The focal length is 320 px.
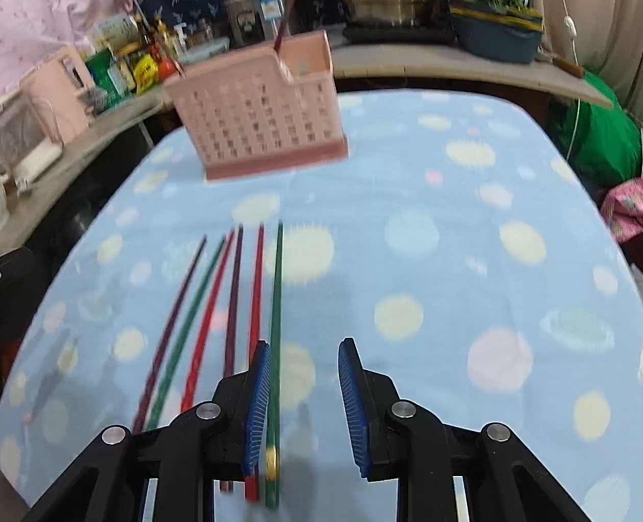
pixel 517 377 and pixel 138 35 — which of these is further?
pixel 138 35

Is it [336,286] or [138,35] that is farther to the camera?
[138,35]

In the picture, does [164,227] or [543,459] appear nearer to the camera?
[543,459]

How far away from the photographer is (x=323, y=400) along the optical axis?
0.188 meters

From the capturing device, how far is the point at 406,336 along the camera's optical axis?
0.205 metres

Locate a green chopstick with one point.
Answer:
(275, 338)

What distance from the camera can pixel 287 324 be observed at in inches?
9.03

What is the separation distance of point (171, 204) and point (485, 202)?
0.366 m

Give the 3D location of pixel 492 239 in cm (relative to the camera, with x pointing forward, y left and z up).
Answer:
(24.3, -14.7, 1.9)

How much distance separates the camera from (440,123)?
0.389 m

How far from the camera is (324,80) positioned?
291 millimetres

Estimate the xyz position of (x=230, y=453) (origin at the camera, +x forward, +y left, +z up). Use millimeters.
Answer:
(63, 21, -46)

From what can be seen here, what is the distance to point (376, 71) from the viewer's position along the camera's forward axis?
514 mm

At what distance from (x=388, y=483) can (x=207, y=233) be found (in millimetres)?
281

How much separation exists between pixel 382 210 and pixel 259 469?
0.234 meters

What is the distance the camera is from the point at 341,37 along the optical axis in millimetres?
743

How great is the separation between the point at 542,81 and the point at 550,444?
63.8cm

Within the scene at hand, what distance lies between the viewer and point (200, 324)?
0.243 metres
